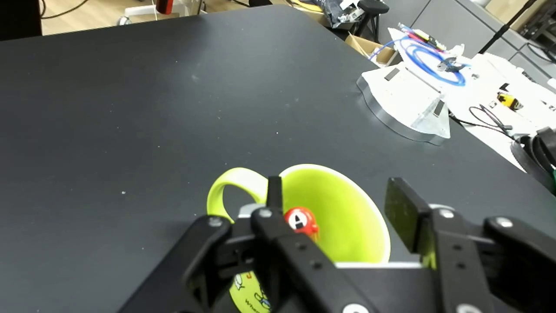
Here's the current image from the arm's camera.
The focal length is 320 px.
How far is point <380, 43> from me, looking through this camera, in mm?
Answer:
2734 mm
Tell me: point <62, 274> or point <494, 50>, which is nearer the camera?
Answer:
Point <62, 274>
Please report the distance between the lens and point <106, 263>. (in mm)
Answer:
220 mm
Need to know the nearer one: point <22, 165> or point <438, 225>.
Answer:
Point <438, 225>
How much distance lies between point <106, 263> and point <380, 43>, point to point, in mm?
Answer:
2900 mm
